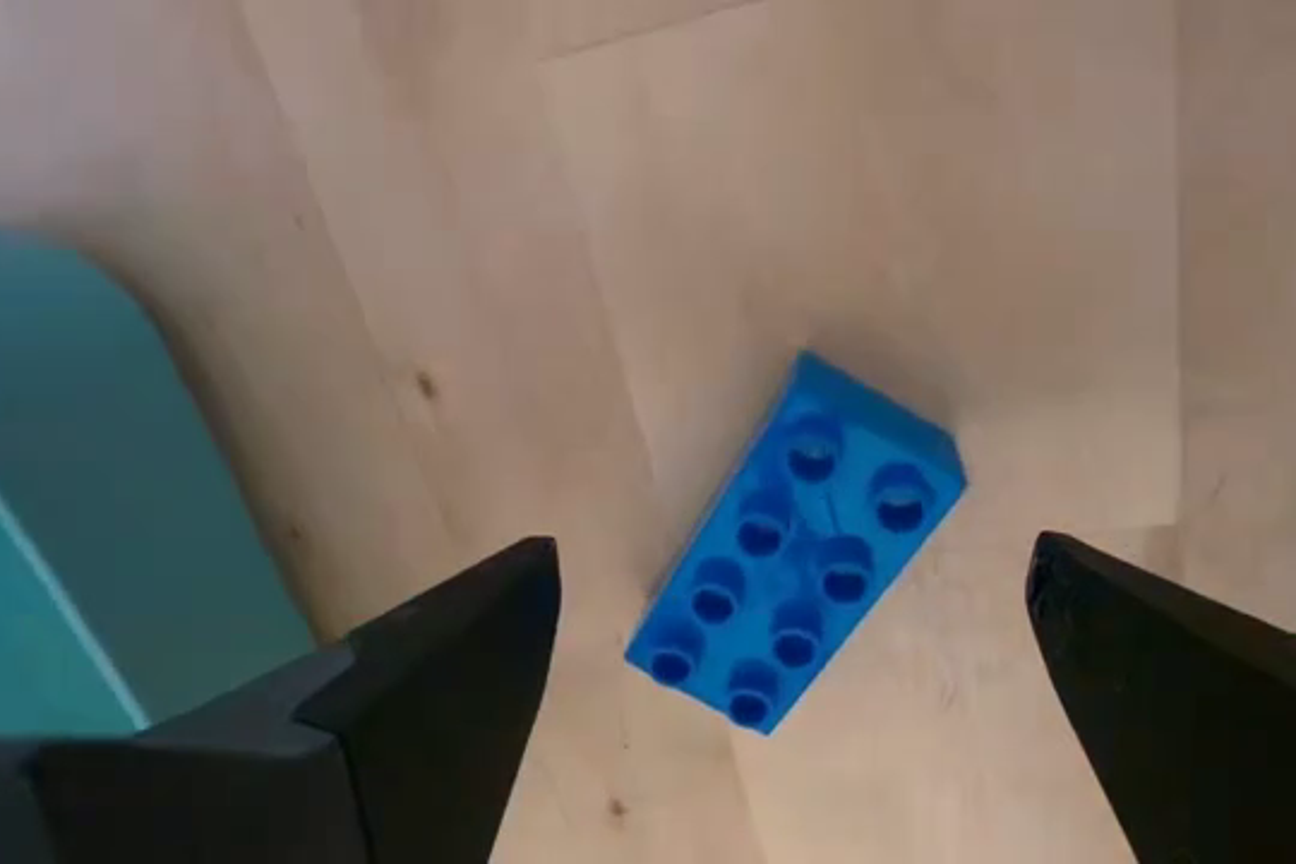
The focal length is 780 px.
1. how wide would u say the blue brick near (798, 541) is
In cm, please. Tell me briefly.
I'd say 3.3 cm.
